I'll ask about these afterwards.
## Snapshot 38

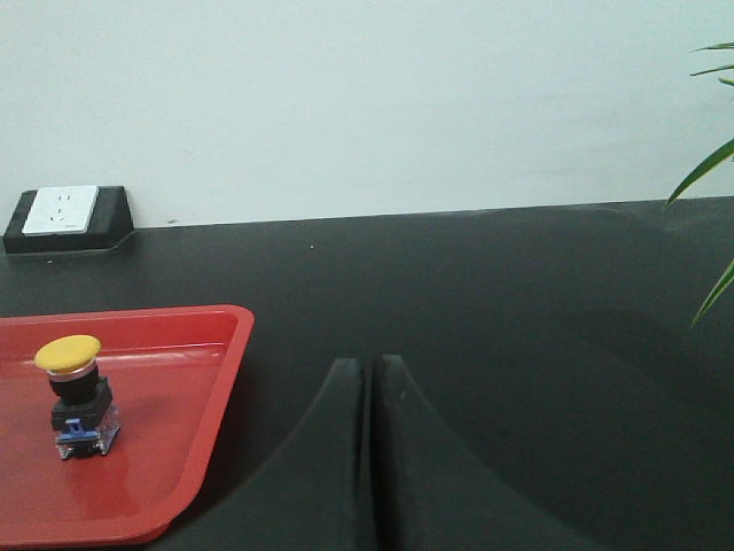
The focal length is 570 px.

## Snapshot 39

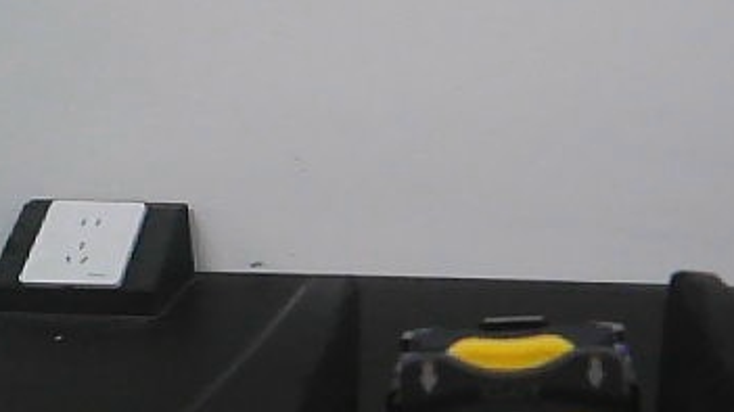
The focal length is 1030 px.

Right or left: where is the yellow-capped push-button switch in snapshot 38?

Left.

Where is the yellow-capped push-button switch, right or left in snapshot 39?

Right.

